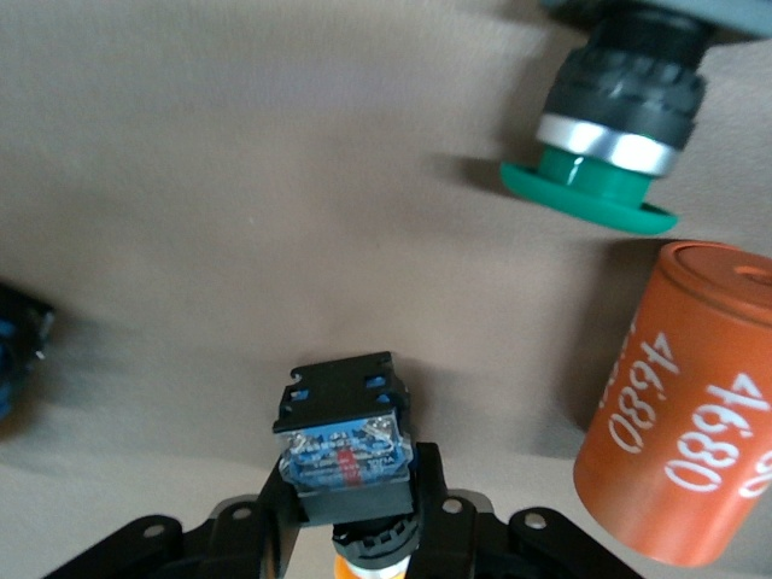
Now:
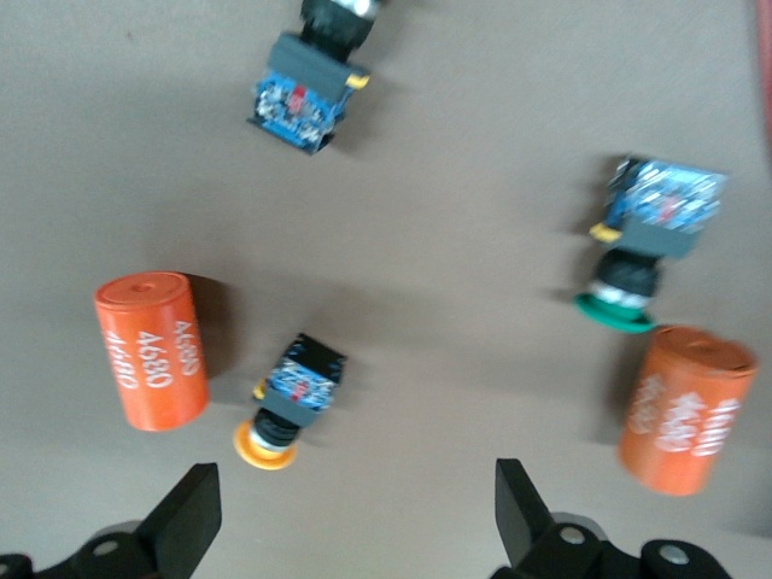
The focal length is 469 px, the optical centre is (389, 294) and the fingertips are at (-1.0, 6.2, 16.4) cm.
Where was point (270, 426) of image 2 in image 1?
out of view
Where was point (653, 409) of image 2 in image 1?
[650, 407]
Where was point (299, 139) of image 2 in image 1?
out of view
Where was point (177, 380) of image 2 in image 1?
out of view
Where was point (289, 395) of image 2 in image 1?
out of view
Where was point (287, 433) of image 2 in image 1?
out of view
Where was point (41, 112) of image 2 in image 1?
out of view
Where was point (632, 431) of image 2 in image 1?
[605, 441]
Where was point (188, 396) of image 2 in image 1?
out of view
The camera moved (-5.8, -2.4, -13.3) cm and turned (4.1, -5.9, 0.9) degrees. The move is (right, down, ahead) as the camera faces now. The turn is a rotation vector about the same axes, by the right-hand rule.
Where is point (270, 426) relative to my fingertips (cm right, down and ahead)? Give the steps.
Same point in image 1: out of view, so can't triangulate
Depth ≈ 27.3 cm
Right of the camera = (x - centre x) * depth / focal length = (270 - 389) * 27.3 / 469 = -6.9 cm
Down from the camera = (y - centre y) * depth / focal length = (426 - 294) * 27.3 / 469 = 7.7 cm
From the fingertips = (right, down, depth) - fingertips = (-6.9, 7.7, 27.3) - (-1.0, 6.2, 16.4) = (-5.9, 1.5, 10.9) cm
If I closed now, would that point be between the fingertips? no
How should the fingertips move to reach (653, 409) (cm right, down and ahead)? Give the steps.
Same point in image 1: (650, 407)
Lens distortion: small
Without the rotation = (650, 407) rotated by (-4.1, 5.9, -0.9) degrees = (726, 447)
Disparity in x = 726 - 653 = 73 px
Pixels from centre = 726 - 389 = 337 px
Depth = (focal length * move right - pixels from centre * move ahead) / disparity = (469 * (-5.8) - 337 * (-13.3)) / 73 = (-2720.2 - (-4482.1)) / 73 = 1761.9 / 73 = 24.1 cm
Right of the camera ≈ 13.7 cm
Down from the camera ≈ 6.0 cm
From the fingertips = (right, down, depth) - fingertips = (13.7, 6.0, 24.1) - (-1.0, 6.2, 16.4) = (14.7, -0.2, 7.7) cm
If I closed now, would that point be between the fingertips? no
